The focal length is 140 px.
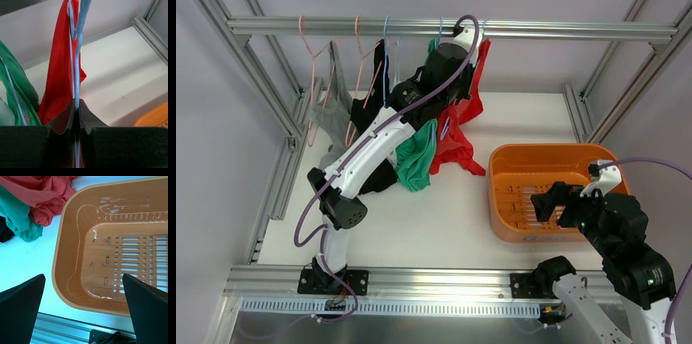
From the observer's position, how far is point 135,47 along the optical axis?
0.64m

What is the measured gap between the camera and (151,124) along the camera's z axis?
0.48 meters

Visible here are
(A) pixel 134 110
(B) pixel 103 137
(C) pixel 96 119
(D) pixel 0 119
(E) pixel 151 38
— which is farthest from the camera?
(E) pixel 151 38

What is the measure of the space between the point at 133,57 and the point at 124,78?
117mm

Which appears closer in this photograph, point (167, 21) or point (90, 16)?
point (90, 16)

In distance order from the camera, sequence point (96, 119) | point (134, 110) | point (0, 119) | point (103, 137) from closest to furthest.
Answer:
1. point (103, 137)
2. point (96, 119)
3. point (0, 119)
4. point (134, 110)

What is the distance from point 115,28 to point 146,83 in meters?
0.31

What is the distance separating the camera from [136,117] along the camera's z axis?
1.689 feet

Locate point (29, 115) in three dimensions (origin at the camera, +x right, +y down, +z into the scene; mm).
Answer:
(-114, 65, 281)

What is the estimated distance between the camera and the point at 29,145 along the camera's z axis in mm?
30

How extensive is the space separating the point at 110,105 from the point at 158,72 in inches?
10.06

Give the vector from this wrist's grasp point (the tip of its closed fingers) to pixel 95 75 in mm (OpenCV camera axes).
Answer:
(56, -57, 432)

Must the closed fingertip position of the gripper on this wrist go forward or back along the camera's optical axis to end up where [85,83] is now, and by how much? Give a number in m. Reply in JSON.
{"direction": "forward", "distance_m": 0.416}

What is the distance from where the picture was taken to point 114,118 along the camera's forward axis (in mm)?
511

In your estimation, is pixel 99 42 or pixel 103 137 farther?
pixel 99 42

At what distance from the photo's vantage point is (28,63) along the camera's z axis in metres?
0.60

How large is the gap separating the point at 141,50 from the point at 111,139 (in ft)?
2.21

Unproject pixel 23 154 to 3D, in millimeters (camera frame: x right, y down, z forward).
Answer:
(-13, 15, 29)

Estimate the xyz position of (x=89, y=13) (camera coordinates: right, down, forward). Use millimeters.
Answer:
(21, -276, 542)

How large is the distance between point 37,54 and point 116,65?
0.34 metres

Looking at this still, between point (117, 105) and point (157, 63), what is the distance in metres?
0.27

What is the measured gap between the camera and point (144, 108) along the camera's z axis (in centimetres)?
52.7

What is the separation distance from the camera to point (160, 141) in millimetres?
32

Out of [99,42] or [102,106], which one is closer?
[102,106]

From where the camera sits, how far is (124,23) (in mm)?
688

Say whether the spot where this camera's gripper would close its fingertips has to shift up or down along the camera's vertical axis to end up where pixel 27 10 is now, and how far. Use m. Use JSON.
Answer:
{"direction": "up", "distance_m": 0.243}

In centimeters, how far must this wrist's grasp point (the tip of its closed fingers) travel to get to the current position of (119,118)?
40.3
